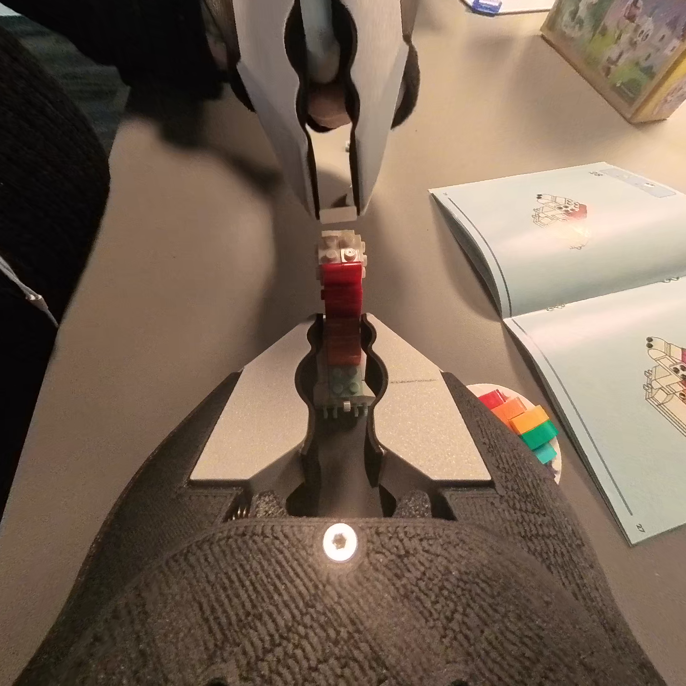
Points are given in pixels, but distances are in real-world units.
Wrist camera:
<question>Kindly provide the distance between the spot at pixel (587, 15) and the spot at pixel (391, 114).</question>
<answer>394mm</answer>
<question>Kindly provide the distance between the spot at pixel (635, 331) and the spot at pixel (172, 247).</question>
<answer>306mm</answer>
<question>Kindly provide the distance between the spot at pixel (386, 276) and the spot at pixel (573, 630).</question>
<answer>178mm</answer>
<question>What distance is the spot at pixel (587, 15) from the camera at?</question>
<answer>305mm</answer>
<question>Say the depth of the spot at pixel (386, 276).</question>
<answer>197mm</answer>
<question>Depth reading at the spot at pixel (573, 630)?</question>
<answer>41mm</answer>
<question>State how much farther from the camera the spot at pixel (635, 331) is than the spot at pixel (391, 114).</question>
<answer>58mm</answer>
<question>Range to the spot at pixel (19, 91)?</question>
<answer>159mm</answer>
